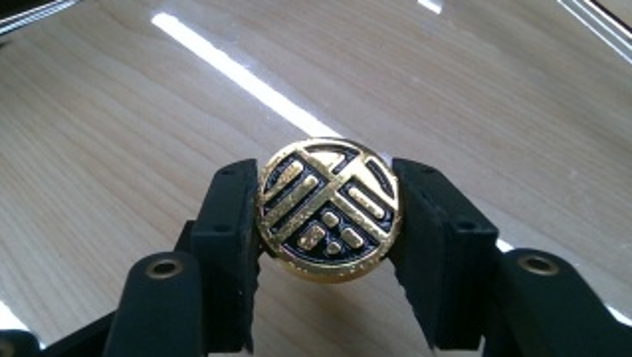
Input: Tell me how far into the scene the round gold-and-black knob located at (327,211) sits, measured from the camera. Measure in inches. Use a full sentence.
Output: The round gold-and-black knob located at (327,211) lies at roughly 3.5 inches from the camera.
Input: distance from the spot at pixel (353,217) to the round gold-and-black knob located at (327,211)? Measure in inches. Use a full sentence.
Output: The direct distance between the spot at pixel (353,217) and the round gold-and-black knob located at (327,211) works out to 0.2 inches.
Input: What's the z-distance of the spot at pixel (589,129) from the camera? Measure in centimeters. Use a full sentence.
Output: Measured from the camera, the spot at pixel (589,129) is 16.0 centimeters away.
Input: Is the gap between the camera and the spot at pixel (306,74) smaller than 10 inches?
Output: Yes.
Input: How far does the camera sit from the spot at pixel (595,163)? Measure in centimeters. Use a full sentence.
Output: From the lens, the spot at pixel (595,163) is about 15.4 centimeters away.
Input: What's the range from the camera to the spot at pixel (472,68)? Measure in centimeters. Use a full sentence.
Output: From the lens, the spot at pixel (472,68) is about 17.2 centimeters away.
